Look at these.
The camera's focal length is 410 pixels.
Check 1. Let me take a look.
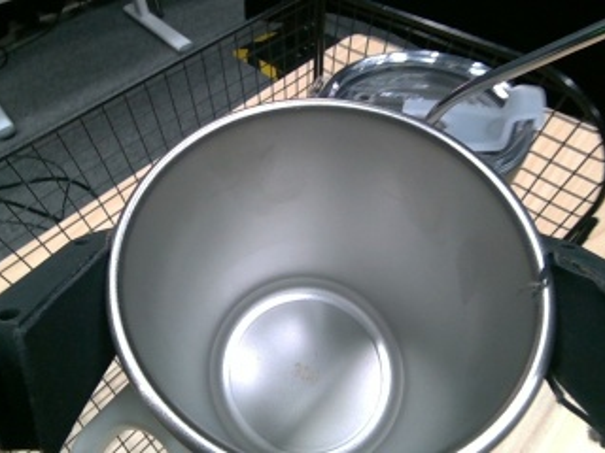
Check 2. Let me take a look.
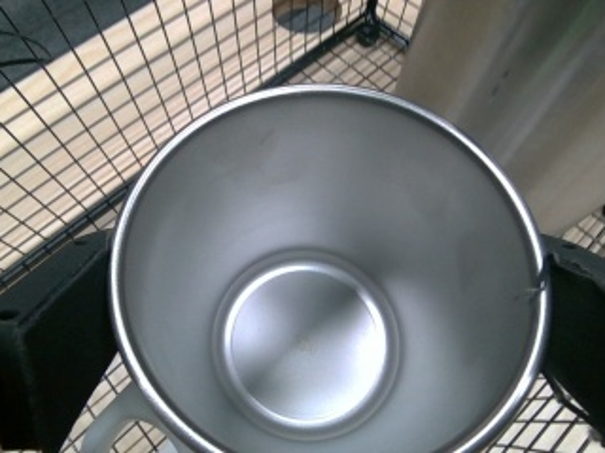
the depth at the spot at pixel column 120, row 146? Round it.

0.24 metres.

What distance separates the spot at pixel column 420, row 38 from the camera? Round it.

0.13 metres.

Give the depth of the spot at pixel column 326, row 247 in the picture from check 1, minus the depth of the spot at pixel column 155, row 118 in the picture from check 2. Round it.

-0.12 metres.

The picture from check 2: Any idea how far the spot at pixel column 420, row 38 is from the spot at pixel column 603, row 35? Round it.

0.05 metres.

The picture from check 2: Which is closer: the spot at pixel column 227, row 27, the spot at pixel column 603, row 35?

The spot at pixel column 603, row 35.

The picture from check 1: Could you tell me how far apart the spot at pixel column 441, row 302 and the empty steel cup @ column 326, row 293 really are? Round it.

0.04 metres.

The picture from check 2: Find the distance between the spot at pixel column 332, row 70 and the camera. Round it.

0.27 metres.

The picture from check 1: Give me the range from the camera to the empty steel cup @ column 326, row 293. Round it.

0.13 metres.

